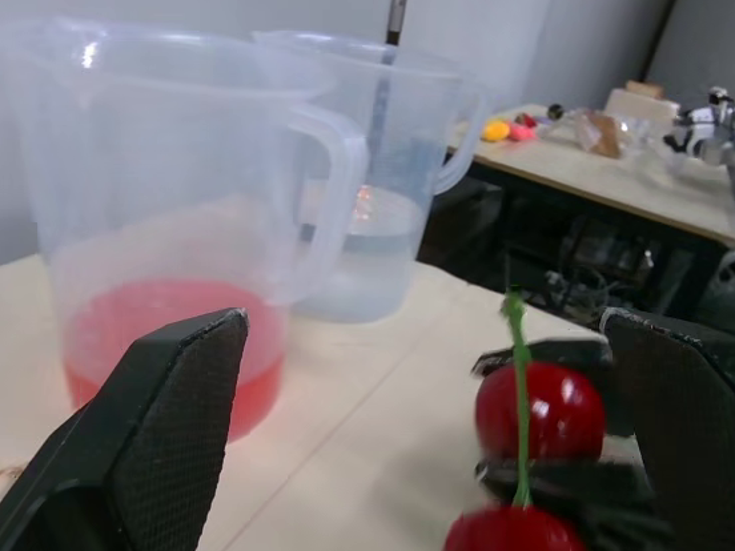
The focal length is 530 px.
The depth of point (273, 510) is 34.6 centimeters.
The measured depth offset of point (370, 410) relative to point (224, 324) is 35.7 centimeters.
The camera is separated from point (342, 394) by 45.5 centimeters.
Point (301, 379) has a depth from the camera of 46.4 centimeters.
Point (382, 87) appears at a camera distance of 44.6 centimeters.
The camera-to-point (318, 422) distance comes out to 42.2 centimeters.
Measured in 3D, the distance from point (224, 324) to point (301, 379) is 38.8 centimeters.
